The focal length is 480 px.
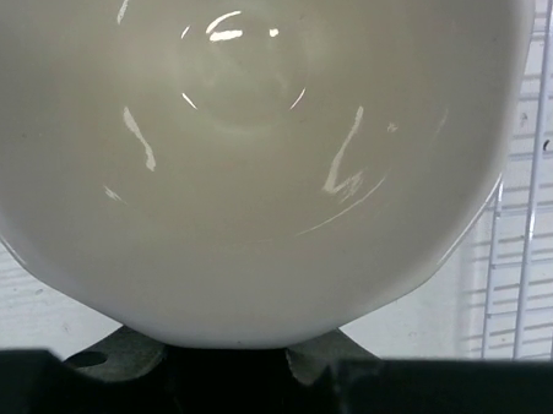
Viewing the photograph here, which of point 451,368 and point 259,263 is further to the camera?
point 259,263

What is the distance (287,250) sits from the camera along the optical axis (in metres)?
0.087

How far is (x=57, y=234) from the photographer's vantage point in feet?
0.255

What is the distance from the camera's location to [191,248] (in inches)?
3.40

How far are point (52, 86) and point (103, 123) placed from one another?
0.012m

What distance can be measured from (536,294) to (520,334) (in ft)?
0.091

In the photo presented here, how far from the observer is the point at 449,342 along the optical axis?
0.949ft

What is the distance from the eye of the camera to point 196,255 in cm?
8.5

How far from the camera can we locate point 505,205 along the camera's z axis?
0.274m

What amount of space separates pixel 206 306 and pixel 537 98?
0.822 feet

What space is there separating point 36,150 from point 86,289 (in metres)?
0.027

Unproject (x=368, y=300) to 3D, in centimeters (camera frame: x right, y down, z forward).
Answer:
(1.5, 1.5, 7.7)

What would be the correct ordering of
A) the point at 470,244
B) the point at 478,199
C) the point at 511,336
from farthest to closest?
the point at 511,336
the point at 470,244
the point at 478,199

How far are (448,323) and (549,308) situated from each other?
69 mm

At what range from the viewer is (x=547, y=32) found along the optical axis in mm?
253

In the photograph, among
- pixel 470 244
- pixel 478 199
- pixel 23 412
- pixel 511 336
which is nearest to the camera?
pixel 23 412

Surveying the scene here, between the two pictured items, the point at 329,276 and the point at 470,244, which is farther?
the point at 470,244

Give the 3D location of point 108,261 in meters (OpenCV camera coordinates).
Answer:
(-0.028, 0.009, 0.079)

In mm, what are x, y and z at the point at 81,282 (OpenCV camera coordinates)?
(-31, 12, 75)

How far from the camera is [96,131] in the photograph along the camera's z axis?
9.3 cm

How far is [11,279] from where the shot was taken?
22.9 centimetres

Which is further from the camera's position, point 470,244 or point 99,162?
point 470,244

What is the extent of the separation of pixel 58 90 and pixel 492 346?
293 millimetres
